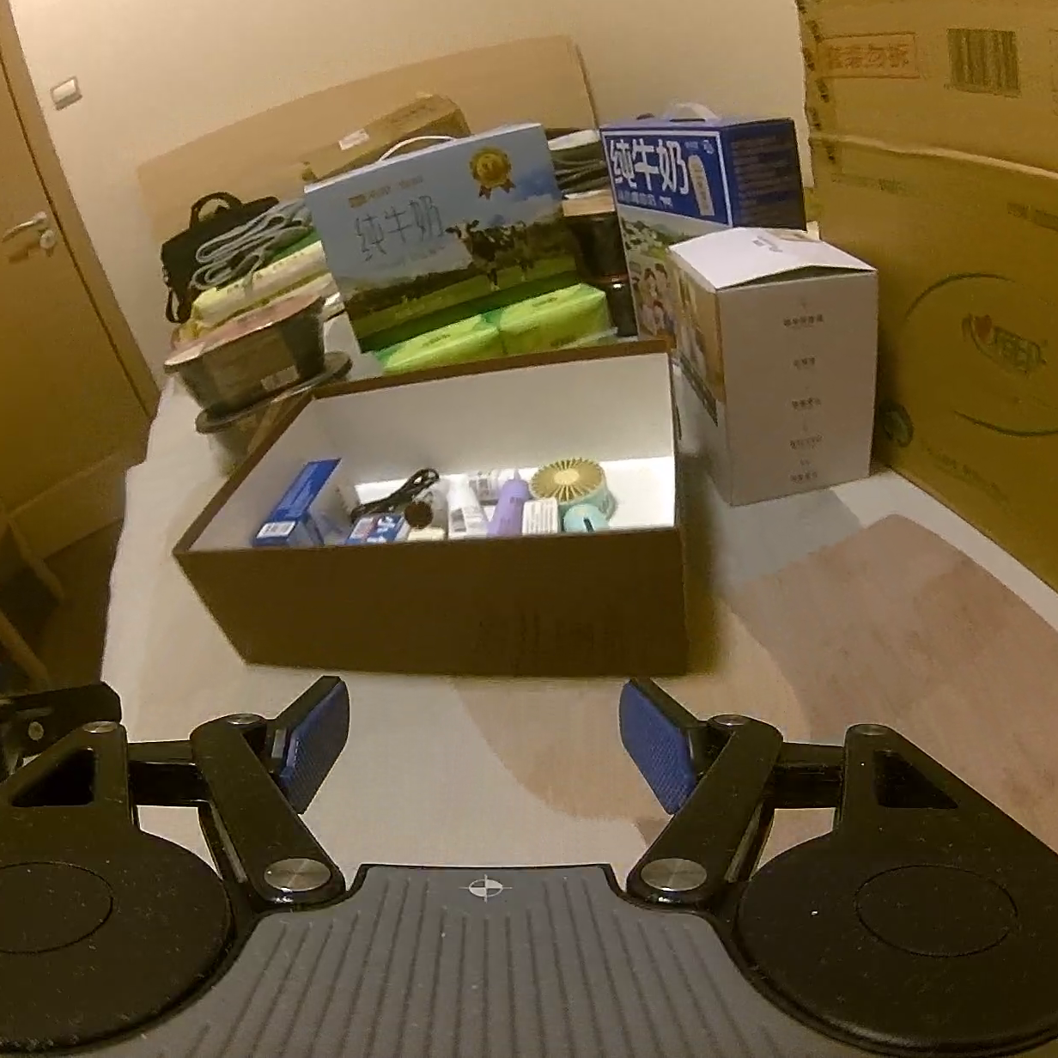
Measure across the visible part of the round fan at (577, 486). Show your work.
True size ≈ 6.2 cm
Opposite edges: (530, 485), (607, 488)
Size in pixels = √((607 − 530)² + (488 − 485)²) = 77 px
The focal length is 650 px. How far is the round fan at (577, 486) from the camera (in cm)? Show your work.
Depth = focal length × true size ÷ size in pixels = 650 × 6.2 ÷ 77 = 52.3 cm
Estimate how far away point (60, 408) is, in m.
1.667
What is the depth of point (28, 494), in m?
1.760
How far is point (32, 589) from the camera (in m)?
1.562
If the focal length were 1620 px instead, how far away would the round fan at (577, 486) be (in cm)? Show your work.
Depth = focal length × true size ÷ size in pixels = 1620 × 6.2 ÷ 77 = 130.4 cm
